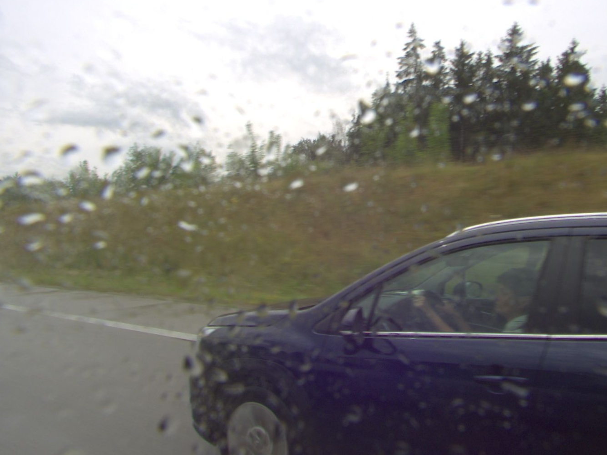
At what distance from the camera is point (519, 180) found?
14.3 metres

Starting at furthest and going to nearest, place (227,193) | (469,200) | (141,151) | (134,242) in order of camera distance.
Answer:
(141,151), (227,193), (134,242), (469,200)

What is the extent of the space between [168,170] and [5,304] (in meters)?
21.2

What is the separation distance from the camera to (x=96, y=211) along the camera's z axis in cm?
2979

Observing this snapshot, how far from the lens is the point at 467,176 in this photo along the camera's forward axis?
16062 millimetres

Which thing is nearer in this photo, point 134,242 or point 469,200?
point 469,200

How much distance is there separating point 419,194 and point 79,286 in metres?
12.0

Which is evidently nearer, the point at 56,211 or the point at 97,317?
the point at 97,317

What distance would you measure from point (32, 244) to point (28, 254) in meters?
1.84

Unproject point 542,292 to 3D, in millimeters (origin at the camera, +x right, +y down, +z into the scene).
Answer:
(1248, 324, 2208)

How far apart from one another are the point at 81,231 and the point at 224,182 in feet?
30.1

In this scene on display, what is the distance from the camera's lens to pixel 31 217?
34428mm

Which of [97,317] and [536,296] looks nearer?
[536,296]

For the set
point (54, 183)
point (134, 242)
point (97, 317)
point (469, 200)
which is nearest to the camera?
point (97, 317)

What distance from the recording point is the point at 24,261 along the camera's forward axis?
86.0 feet

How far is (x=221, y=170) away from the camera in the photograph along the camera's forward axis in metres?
33.9

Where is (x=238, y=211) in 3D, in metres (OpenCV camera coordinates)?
(-2.94, -0.69, 20.98)

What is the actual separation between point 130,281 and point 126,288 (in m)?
2.75

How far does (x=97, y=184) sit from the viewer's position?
3821cm

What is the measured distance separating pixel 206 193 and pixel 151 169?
27.4ft

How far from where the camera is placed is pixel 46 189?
44.7 metres

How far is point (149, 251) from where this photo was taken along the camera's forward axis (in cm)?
2120

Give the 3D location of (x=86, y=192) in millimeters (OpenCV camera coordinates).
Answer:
(-17599, -2752, 38637)
